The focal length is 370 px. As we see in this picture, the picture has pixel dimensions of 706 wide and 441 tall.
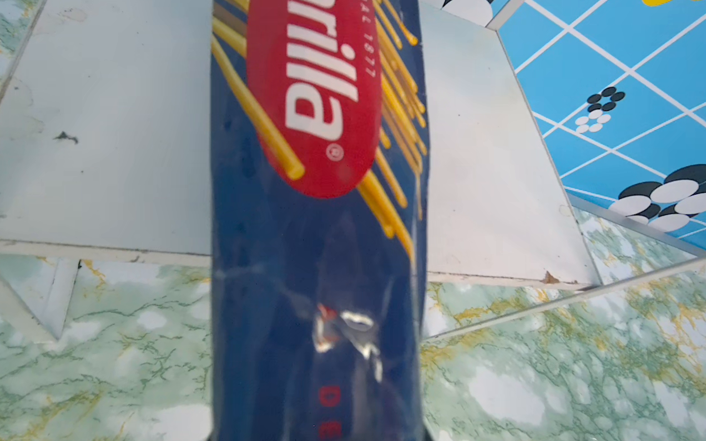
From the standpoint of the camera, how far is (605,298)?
505mm

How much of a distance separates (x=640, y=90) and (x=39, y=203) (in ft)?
1.837

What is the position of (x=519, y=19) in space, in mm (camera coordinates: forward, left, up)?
(372, -166, 191)

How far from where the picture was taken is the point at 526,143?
25.3 cm

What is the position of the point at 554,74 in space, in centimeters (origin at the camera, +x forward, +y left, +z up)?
(42.8, -22.5, 15.6)

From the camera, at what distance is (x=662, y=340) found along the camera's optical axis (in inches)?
20.61

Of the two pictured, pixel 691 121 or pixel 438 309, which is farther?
pixel 691 121

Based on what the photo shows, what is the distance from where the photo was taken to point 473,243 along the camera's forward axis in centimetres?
19.3

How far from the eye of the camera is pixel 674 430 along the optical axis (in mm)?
462

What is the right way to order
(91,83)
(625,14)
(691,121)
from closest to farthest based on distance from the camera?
(91,83) → (625,14) → (691,121)

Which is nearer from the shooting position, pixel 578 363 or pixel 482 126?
pixel 482 126

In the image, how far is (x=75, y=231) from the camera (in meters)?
0.111

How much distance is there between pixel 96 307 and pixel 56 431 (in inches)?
2.58

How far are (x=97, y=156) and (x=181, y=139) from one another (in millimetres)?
30

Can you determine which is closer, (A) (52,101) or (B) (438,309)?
(A) (52,101)

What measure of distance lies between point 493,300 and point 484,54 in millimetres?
240

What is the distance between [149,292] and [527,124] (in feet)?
0.940

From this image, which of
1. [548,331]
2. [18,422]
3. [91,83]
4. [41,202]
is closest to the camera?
[41,202]

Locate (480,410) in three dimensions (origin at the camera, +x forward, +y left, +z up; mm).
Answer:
(356, -108, -151)

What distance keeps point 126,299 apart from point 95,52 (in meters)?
0.172

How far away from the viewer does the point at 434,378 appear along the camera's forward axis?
346 mm

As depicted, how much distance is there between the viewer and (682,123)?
0.486 metres

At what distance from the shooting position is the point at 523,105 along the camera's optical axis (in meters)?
0.272
